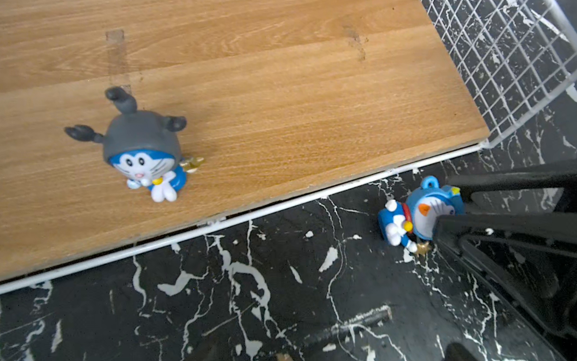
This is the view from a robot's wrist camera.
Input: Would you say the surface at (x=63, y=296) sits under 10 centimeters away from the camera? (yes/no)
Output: no
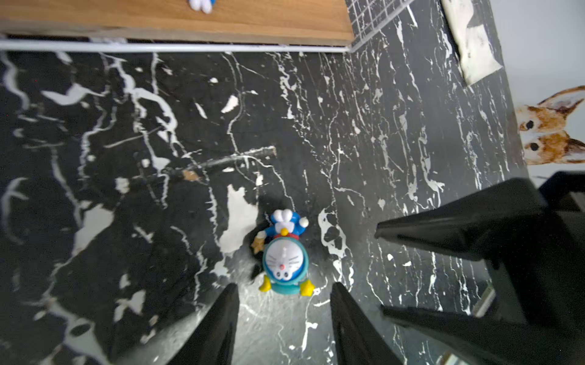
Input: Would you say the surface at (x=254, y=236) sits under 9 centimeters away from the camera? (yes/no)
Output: no
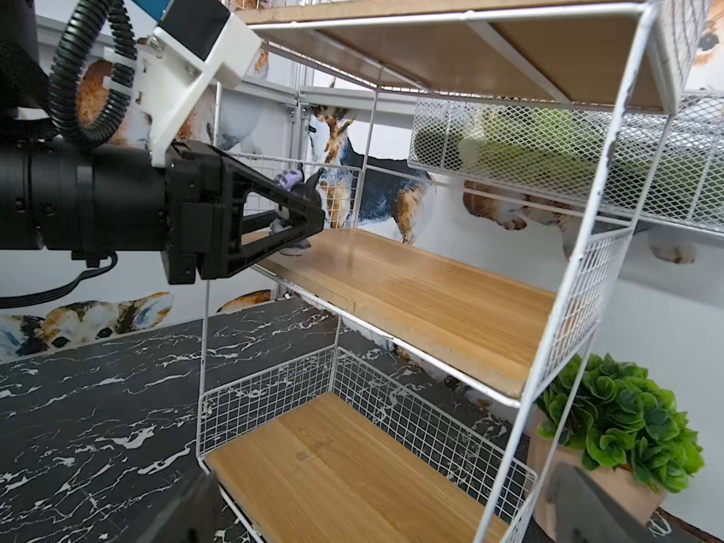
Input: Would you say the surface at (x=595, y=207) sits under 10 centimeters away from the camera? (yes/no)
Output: no
